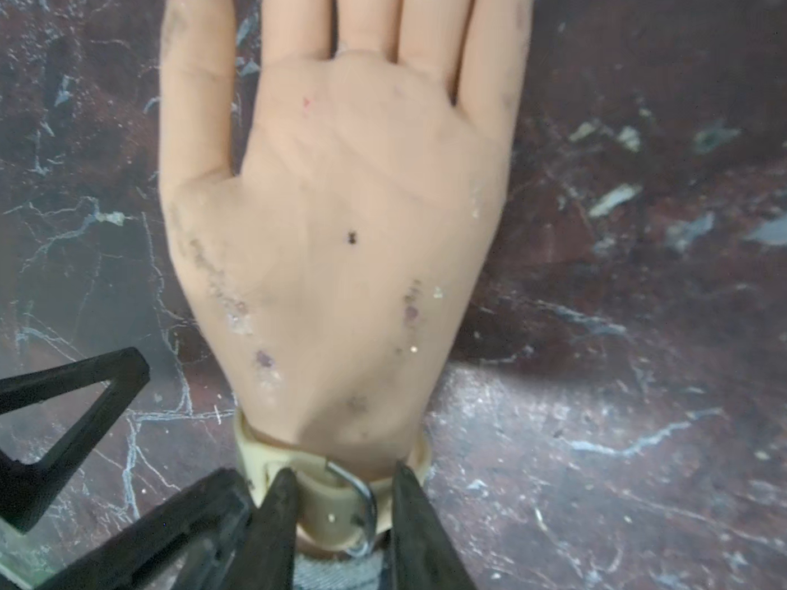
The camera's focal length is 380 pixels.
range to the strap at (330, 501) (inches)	3.7
